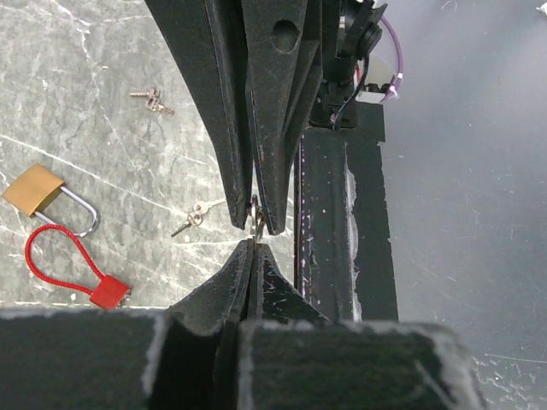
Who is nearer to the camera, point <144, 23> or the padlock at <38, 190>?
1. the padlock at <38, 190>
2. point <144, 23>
1.
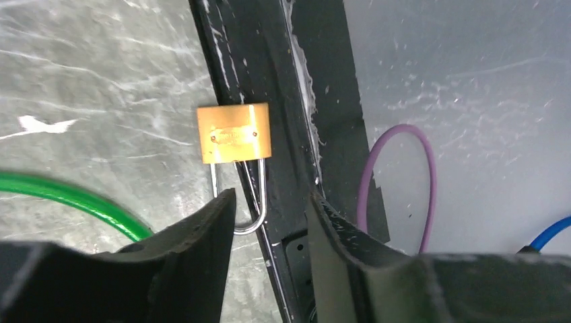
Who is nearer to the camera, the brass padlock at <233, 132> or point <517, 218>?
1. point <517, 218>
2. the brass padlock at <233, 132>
2.
